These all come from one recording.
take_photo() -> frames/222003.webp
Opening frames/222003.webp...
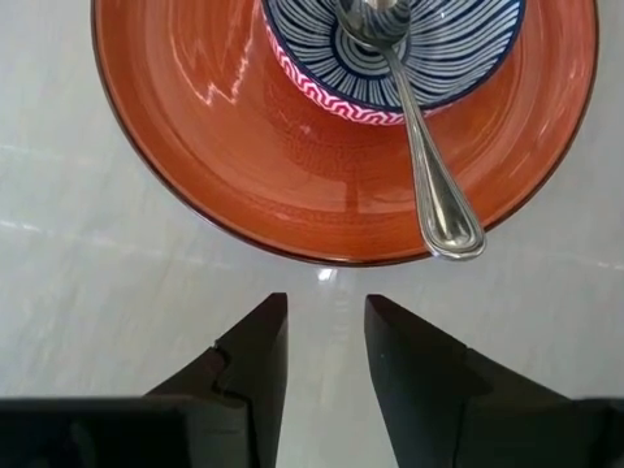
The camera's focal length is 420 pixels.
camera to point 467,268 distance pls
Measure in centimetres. 24.8
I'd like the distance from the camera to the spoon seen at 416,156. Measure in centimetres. 15.6
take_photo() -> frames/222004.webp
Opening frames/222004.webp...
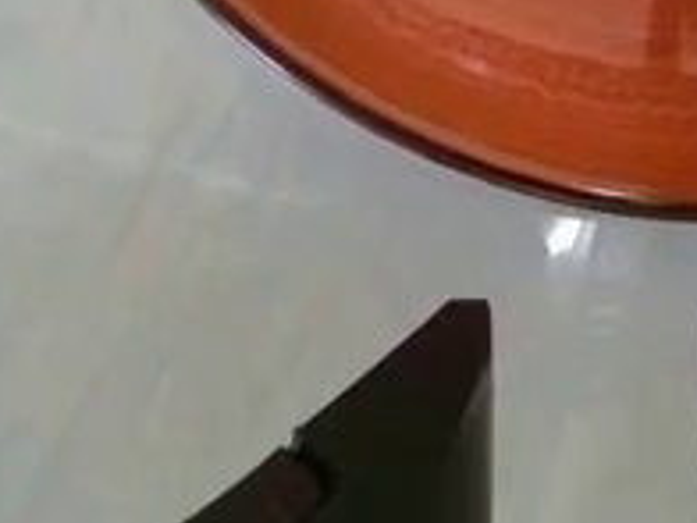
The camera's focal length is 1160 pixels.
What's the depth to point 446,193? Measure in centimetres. 23.4
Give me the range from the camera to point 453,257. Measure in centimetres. 23.4
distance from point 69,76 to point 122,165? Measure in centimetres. 2.1
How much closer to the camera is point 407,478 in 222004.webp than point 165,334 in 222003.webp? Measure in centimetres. 15.4
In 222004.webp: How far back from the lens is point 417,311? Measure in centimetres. 23.5
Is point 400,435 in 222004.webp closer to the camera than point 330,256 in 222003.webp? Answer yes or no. yes
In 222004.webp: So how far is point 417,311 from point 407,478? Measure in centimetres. 16.4
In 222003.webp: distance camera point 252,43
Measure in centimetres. 23.6
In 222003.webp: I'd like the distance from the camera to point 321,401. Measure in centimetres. 23.2
